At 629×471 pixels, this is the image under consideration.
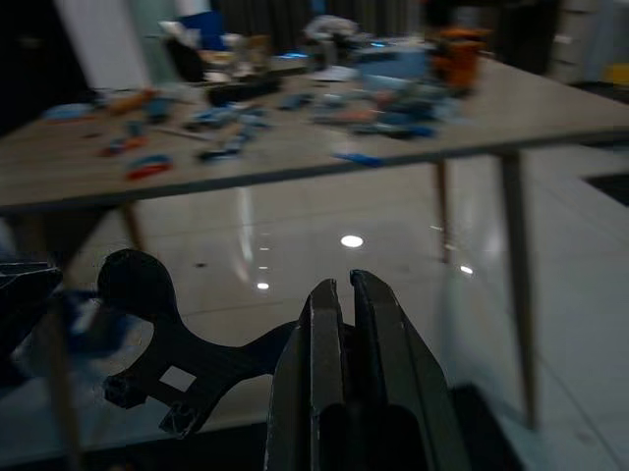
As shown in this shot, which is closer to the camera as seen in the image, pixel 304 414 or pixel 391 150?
pixel 304 414

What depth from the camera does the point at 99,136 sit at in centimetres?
80.0

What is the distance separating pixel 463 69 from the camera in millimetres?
781

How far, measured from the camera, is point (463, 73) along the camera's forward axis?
2.570 ft

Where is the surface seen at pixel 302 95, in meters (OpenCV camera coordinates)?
(-0.027, -0.277, 0.822)

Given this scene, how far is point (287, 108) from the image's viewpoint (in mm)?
814

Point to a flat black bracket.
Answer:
(168, 364)

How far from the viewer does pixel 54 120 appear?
0.94 meters

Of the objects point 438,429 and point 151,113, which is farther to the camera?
point 151,113

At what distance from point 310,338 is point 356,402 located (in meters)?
0.02

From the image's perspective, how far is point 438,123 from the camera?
0.59 metres

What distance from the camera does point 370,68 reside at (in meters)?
0.94

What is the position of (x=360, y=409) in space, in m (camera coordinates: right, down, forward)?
(0.008, 0.033, 0.073)

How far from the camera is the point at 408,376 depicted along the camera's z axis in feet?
0.24

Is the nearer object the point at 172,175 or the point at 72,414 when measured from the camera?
the point at 172,175

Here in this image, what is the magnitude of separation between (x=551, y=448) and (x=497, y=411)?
4.48 inches

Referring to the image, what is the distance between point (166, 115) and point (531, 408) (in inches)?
38.63
